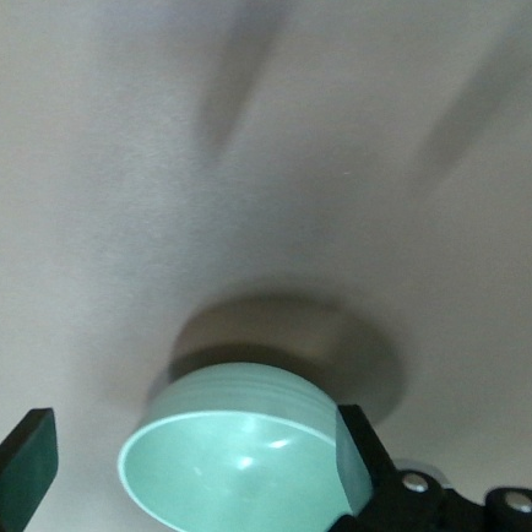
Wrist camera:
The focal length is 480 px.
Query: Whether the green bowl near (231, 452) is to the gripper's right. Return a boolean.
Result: true
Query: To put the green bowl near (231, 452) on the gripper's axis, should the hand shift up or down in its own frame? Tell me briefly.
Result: You'd move down.
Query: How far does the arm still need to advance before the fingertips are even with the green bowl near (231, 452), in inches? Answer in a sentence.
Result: The approach-axis offset between the TCP and the green bowl near (231, 452) is 5.1 inches.
